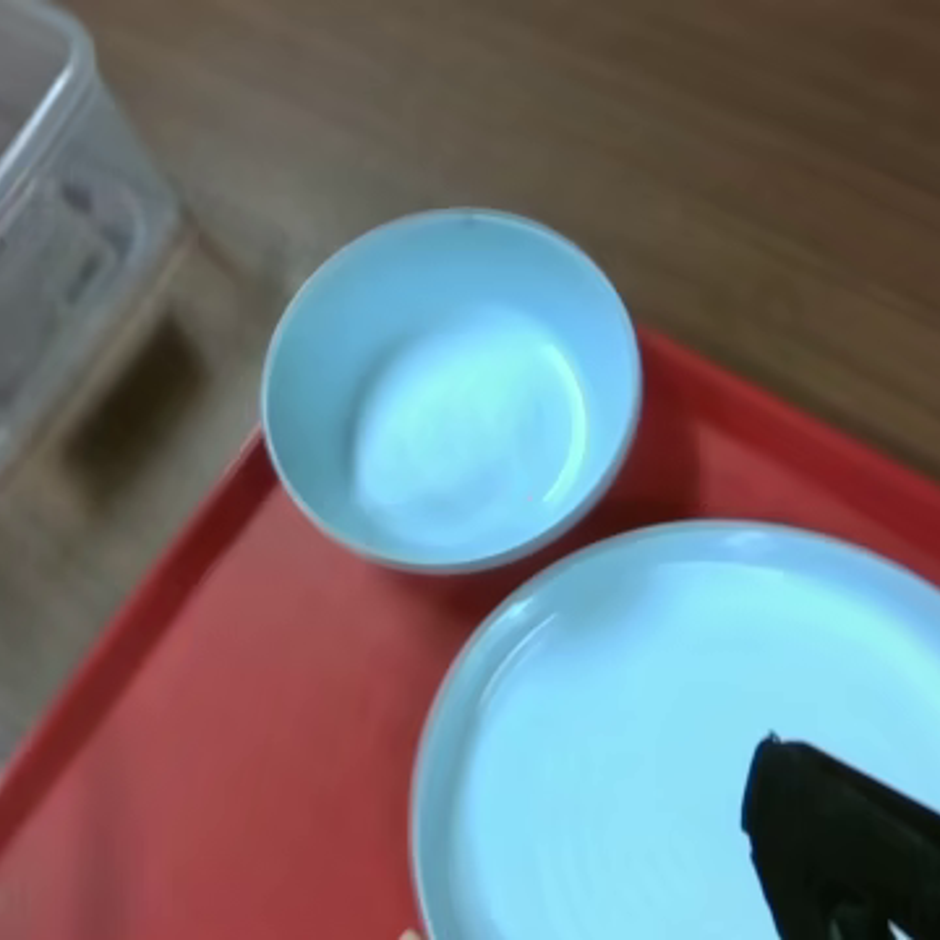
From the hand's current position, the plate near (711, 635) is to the right.
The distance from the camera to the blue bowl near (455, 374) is 31.3 centimetres.
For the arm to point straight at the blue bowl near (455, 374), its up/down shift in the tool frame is 2.8 centimetres down.
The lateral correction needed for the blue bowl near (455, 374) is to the right.
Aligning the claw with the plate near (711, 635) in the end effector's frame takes 11.1 centimetres right and 8.8 centimetres down.
